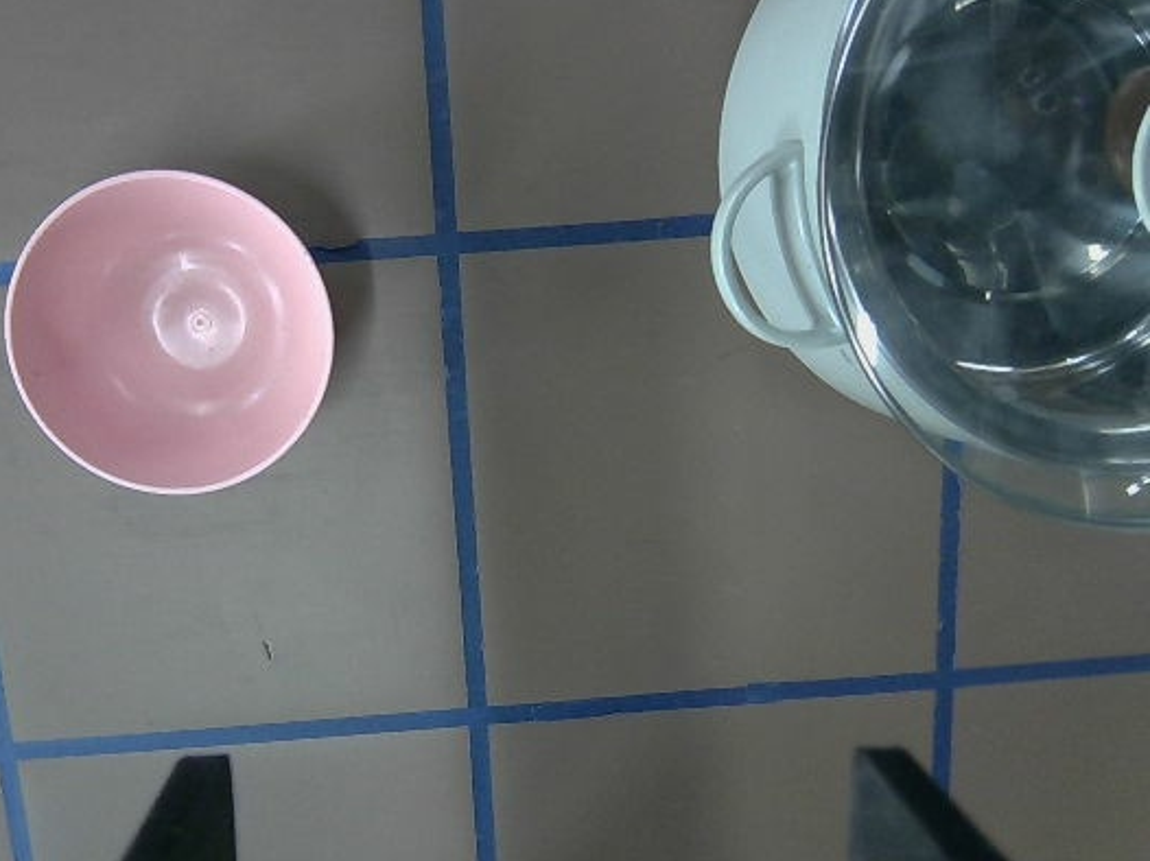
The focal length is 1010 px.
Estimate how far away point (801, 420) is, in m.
0.488
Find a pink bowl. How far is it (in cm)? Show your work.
Position in the image: (167, 315)
Edges: (5, 332), (331, 332)
Apparent size = 331 - 5 = 326 px
True size ≈ 13.5 cm
Distance = focal length × true size / apparent size = 1010 × 13.5 / 326 = 41.8 cm
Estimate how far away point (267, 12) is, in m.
0.445
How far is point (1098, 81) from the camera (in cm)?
42.3
